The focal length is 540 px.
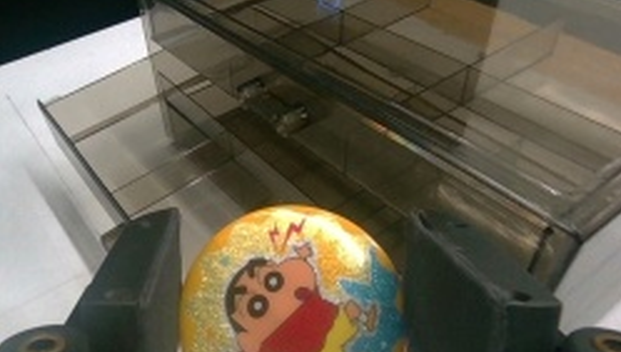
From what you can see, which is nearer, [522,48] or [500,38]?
[522,48]

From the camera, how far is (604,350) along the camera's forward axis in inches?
2.68

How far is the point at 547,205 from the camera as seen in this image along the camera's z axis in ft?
0.464

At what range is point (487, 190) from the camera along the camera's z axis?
15.0 cm

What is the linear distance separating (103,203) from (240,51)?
0.087m

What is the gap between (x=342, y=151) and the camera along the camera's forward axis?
0.194 metres

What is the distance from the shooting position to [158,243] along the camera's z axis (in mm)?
85

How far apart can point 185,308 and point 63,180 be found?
0.843 ft

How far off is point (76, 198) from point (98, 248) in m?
0.046

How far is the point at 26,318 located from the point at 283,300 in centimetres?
20.4

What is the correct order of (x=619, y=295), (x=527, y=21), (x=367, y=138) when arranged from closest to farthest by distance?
(x=367, y=138) < (x=619, y=295) < (x=527, y=21)

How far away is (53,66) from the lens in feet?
1.349

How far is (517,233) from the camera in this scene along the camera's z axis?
0.147 meters

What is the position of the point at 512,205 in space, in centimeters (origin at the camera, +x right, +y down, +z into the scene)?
(5.1, 0.8, 14.6)

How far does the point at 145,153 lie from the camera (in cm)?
31.2

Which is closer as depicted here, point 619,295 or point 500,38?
point 619,295

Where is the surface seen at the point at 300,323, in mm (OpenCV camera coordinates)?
(-2, 23, 84)
